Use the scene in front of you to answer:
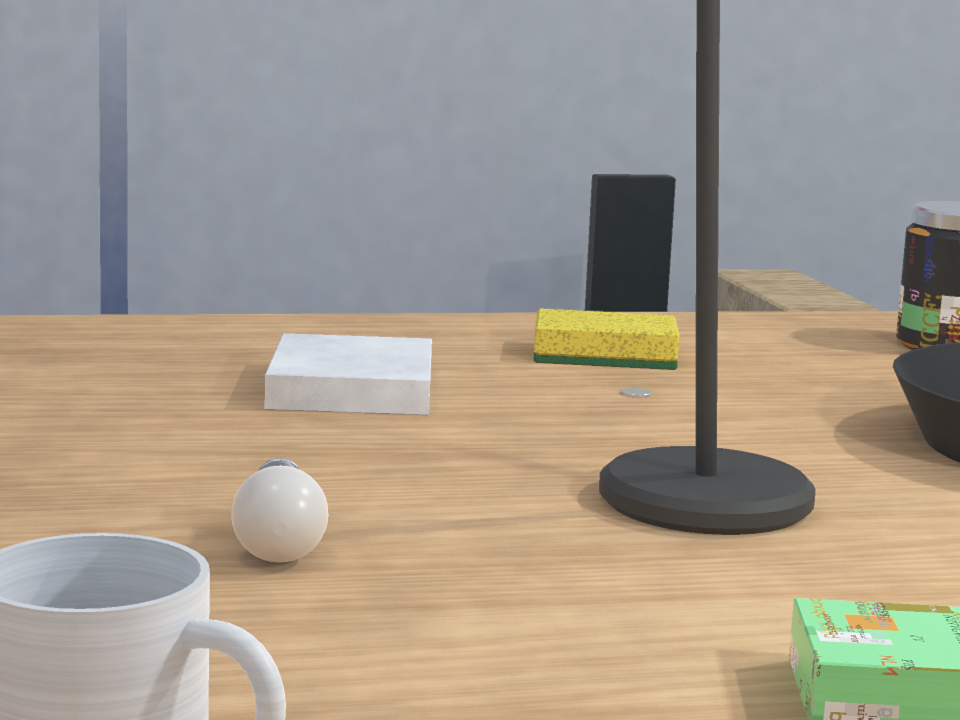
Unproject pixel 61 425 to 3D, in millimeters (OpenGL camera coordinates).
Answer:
(-258, -40, -1108)

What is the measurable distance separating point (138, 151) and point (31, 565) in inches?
157.77

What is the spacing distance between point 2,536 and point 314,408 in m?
0.30

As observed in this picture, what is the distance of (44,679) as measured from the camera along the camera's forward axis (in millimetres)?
588

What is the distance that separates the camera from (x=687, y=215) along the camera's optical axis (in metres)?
4.41

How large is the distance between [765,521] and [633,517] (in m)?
0.07

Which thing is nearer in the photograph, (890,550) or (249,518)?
(249,518)

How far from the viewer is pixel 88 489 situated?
3.223ft

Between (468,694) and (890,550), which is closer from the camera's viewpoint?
(468,694)

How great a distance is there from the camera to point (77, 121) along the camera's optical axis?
4551 millimetres

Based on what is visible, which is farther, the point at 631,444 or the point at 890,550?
the point at 631,444

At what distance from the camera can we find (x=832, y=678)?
705mm

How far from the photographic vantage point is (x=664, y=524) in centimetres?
95.3

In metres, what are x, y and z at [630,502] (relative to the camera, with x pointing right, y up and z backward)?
(0.081, -0.076, -0.963)

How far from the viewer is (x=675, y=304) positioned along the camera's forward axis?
446.0 centimetres

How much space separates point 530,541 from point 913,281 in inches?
23.72

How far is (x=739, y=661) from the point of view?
779mm
